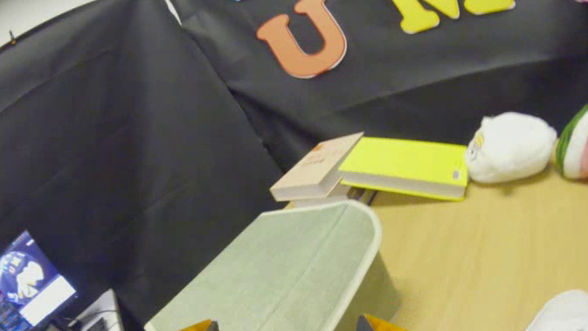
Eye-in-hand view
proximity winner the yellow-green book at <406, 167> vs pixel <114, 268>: the yellow-green book at <406, 167>
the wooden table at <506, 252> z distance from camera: 12 inches
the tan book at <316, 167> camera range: 26 inches
